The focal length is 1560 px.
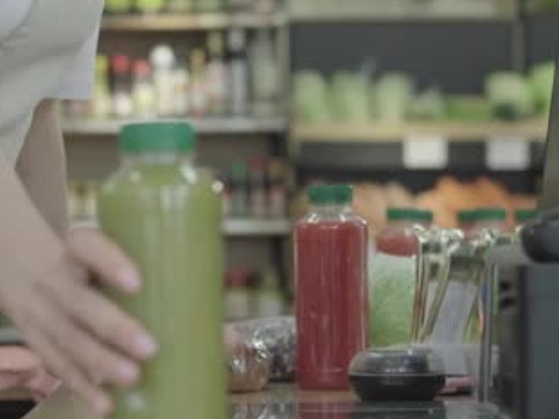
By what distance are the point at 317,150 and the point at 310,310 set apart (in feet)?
11.9

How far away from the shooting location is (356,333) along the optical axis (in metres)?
1.77

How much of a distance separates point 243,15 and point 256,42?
146 millimetres

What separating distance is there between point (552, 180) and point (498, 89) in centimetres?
382

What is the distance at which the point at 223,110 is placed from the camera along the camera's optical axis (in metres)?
5.47

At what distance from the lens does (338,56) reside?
571cm

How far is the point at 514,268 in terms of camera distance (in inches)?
43.9

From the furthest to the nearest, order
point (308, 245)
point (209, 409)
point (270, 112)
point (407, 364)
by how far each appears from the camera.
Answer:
point (270, 112) > point (308, 245) > point (407, 364) > point (209, 409)

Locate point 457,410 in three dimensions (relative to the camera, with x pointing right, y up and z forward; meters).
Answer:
(0.16, -0.18, 1.38)

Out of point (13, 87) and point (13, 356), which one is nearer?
point (13, 87)

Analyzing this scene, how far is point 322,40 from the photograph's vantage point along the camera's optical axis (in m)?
5.70

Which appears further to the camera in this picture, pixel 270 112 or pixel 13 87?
pixel 270 112

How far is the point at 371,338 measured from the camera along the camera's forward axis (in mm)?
2019

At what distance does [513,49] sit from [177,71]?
1.23 metres

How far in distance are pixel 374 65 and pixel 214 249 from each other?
15.9ft

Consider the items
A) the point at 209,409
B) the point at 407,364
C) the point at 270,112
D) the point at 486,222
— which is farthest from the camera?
the point at 270,112

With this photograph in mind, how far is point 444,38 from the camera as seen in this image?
5.73m

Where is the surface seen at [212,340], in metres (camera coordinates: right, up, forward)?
(-0.04, -0.08, 0.95)

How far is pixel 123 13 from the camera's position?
5428 millimetres

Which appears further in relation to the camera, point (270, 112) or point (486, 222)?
point (270, 112)

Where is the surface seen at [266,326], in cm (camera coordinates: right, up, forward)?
(-2, -14, 194)

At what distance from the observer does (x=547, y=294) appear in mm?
1096

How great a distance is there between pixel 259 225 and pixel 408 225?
3219mm
